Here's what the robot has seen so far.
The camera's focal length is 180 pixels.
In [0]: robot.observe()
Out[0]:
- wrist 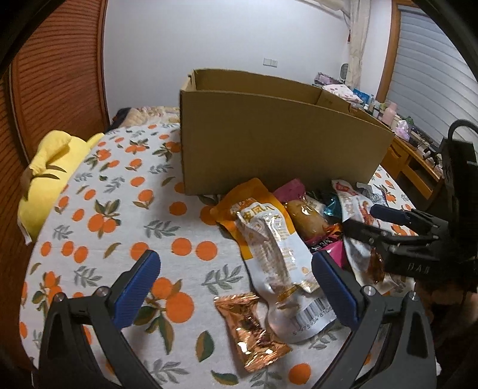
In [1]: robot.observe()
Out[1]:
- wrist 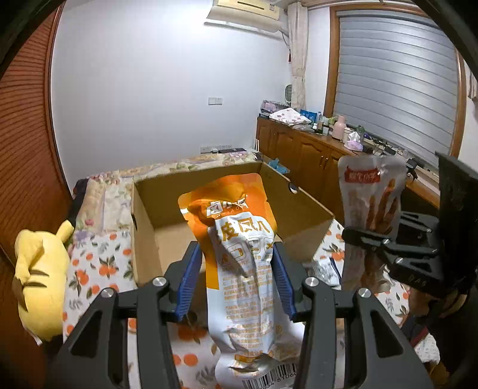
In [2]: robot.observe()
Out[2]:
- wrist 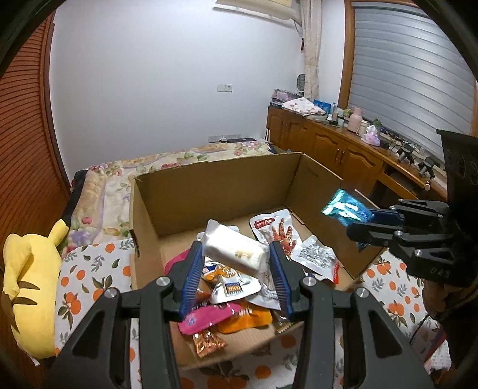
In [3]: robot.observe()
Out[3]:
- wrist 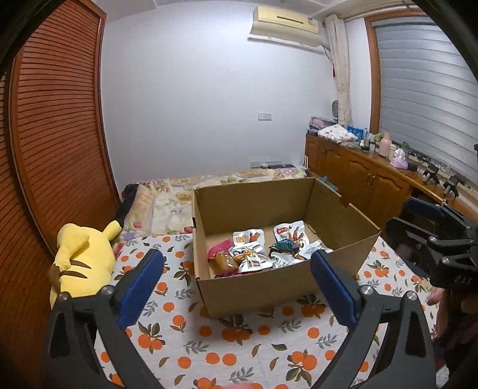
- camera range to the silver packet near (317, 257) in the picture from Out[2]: 25.1cm
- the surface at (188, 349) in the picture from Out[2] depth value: 14.7cm
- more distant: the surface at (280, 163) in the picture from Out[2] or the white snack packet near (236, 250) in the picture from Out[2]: the surface at (280, 163) in the picture from Out[2]
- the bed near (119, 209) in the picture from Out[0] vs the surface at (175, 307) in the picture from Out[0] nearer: the surface at (175, 307) in the picture from Out[0]
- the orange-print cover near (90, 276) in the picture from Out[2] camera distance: 20.8cm
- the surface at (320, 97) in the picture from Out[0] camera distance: 35.3cm
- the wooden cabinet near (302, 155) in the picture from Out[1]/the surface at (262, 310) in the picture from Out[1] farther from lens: the wooden cabinet near (302, 155) in the picture from Out[1]
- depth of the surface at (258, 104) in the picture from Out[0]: 14.5cm
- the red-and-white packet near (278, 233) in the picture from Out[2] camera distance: 29.8cm
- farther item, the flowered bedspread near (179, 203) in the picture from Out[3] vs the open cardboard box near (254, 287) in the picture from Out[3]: the flowered bedspread
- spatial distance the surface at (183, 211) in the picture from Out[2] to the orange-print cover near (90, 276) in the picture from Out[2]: 20.4cm
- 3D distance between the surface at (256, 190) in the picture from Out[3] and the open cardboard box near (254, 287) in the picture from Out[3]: 24.3cm
